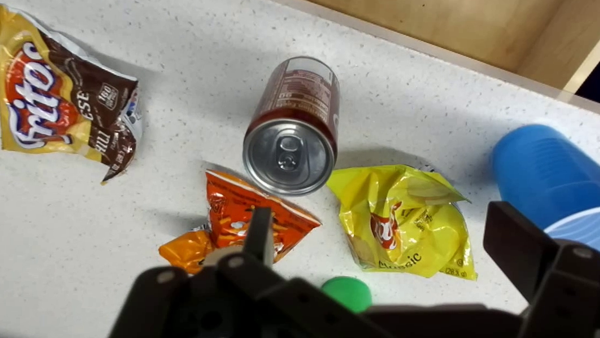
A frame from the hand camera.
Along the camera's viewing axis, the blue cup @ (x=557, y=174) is 25.6 cm out.
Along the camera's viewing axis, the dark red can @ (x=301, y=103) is 23.1 cm out.
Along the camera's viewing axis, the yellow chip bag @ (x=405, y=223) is 34.3 cm out.
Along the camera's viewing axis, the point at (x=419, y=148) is 33.8 cm out.
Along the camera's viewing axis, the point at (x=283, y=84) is 25.6 cm out.
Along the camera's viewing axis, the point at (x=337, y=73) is 30.8 cm out.
